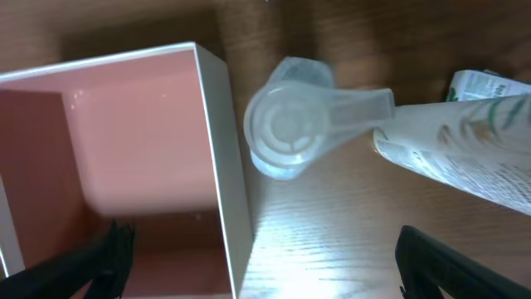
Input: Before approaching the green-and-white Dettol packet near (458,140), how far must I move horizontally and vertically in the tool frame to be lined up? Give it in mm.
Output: Right: 81mm, up: 28mm.
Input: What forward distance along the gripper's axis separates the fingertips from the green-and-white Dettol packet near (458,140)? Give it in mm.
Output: About 31mm.
